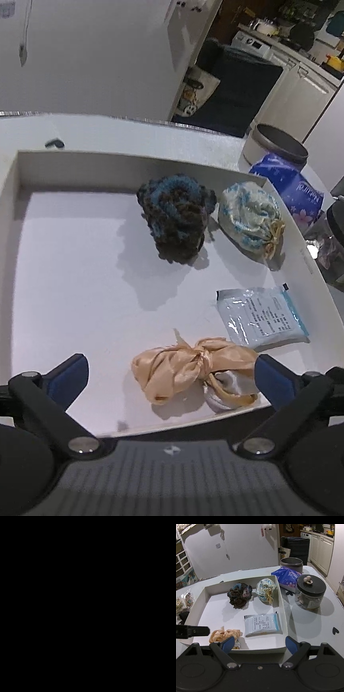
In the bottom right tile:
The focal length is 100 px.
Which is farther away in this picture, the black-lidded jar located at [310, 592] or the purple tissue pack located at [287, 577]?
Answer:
The purple tissue pack sits farther back.
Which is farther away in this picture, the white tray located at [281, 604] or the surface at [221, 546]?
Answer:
The surface at [221, 546] sits farther back.
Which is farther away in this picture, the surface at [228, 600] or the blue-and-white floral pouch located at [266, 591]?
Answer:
The surface at [228, 600] sits farther back.
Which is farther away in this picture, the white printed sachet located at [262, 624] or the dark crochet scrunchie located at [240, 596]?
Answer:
The dark crochet scrunchie sits farther back.
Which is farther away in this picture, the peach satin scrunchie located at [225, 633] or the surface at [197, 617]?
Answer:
The surface at [197, 617] sits farther back.
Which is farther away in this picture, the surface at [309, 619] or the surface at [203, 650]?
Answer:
The surface at [309, 619] sits farther back.
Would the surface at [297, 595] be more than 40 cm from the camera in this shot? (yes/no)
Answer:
No
